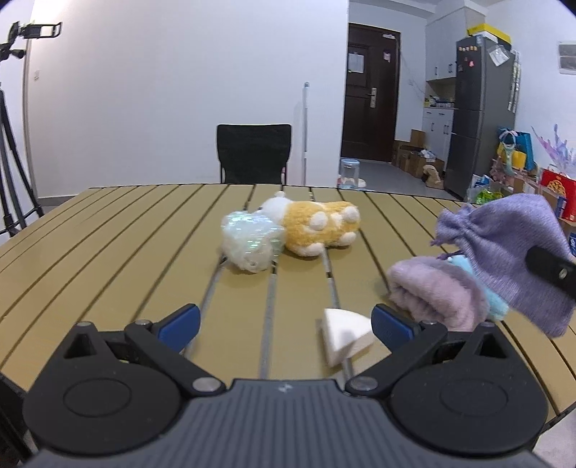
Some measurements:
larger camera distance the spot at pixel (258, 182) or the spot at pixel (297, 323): the spot at pixel (258, 182)
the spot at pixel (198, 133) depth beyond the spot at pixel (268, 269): 4 ft
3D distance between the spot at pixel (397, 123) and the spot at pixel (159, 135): 11 ft
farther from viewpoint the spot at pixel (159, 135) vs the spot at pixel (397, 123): the spot at pixel (397, 123)
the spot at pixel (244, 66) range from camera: 5 ft
